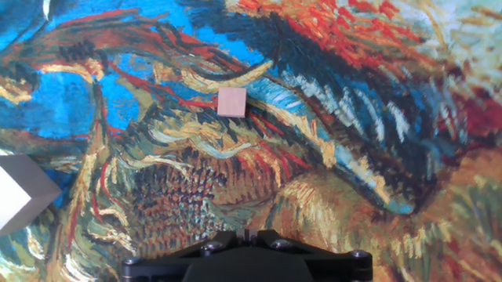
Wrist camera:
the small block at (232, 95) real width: 29 millimeters
